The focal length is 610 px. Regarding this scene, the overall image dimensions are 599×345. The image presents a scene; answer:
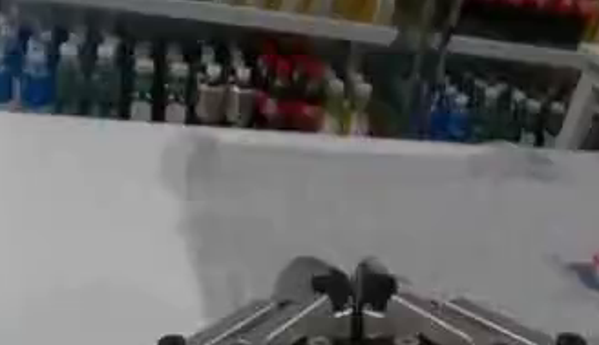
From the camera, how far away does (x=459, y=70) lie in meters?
1.632

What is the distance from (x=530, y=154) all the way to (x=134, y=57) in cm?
93.8

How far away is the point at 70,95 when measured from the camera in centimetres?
125.4

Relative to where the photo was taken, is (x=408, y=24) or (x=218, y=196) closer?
(x=218, y=196)

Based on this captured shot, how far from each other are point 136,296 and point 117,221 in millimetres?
73

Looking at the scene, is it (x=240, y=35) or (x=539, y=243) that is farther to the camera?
(x=240, y=35)

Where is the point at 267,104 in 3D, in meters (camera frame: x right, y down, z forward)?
(-0.072, -0.154, 1.360)

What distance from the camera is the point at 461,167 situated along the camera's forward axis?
22.58 inches

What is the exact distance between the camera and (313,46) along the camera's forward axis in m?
1.496

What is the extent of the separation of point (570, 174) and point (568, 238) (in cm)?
14.3

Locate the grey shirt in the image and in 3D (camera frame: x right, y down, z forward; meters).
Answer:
(461, 219), at (0.129, 0.037, 0.481)

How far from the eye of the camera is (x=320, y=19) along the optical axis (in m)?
1.296

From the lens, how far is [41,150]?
17.92 inches

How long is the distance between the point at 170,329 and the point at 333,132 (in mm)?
1129

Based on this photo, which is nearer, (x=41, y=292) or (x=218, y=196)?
(x=41, y=292)

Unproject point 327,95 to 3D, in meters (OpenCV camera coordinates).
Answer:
(0.066, -0.180, 1.392)

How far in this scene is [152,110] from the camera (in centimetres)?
132.5

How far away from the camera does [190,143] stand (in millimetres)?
512
